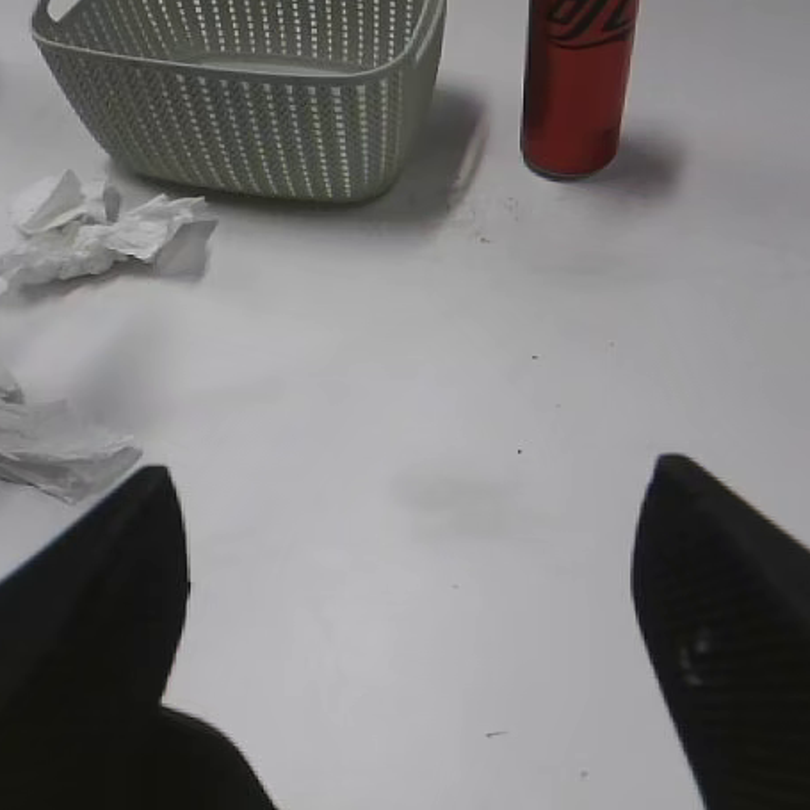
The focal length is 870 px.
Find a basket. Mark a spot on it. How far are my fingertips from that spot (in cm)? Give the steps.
Where the fingertips would meet: at (413, 533), depth ≈ 12.1 cm
Basket: at (262, 75), depth ≈ 38.8 cm
Forward = object depth − fingertip depth = 38.8 − 12.1 = 26.7 cm
Right of the fingertips ≈ -6.9 cm
Down from the fingertips ≈ -14.7 cm
Straight-line distance = √(forward² + right² + down²) = √(26.7² + (-6.9)² + (-14.7)²) = 31.3 cm
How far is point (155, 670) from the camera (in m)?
0.11
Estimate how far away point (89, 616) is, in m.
0.09
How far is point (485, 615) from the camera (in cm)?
32.6
